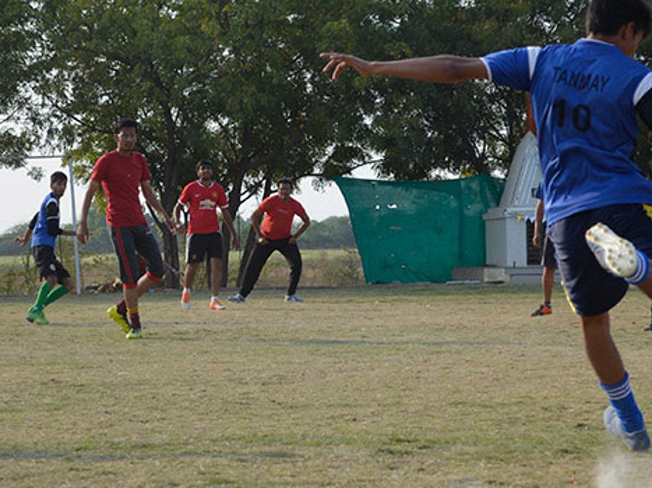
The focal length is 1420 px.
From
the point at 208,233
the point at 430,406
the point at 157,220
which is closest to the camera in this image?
the point at 430,406

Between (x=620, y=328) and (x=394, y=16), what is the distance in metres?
19.1

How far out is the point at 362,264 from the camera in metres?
27.5

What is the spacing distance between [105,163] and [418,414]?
6.44 m

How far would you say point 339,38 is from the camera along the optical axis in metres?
27.6

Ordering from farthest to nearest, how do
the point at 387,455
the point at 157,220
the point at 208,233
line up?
the point at 157,220
the point at 208,233
the point at 387,455

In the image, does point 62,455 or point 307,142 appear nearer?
point 62,455

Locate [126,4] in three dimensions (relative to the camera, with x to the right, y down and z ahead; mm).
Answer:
(-3921, -4702, 27848)

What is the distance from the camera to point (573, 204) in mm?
4869

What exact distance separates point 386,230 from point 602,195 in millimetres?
22665

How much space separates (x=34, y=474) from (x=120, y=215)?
735 centimetres

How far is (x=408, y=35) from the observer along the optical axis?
1178 inches

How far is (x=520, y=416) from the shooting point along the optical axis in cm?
578

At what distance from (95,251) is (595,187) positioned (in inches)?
945

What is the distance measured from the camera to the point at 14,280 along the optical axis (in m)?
28.1

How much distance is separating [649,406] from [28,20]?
24387 millimetres

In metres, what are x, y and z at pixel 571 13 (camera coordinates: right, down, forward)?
(5.26, -4.95, 30.47)

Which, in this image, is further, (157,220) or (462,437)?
(157,220)

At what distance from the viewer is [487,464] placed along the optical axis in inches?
180

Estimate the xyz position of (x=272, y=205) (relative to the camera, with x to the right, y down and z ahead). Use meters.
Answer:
(-0.71, -0.52, 19.06)

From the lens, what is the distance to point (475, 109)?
1175 inches

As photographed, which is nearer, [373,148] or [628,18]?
[628,18]

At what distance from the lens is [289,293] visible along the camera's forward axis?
65.6ft
